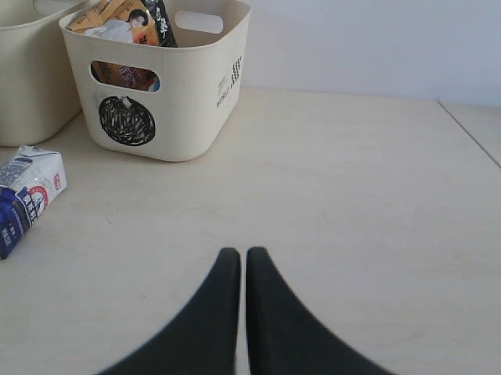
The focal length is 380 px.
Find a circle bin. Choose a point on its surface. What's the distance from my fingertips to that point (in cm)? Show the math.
Where the fingertips would meet: at (247, 273), depth ≈ 12.0 cm
Circle bin: at (39, 95), depth ≈ 44.5 cm
Ahead = object depth − fingertip depth = 44.5 − 12.0 = 32.5 cm
Right of the fingertips ≈ -23.9 cm
Down from the fingertips ≈ -11.9 cm
Straight-line distance = √(ahead² + right² + down²) = √(32.5² + (-23.9)² + (-11.9)²) = 42.1 cm
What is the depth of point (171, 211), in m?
0.393
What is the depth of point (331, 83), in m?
0.659
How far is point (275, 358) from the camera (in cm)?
6.3
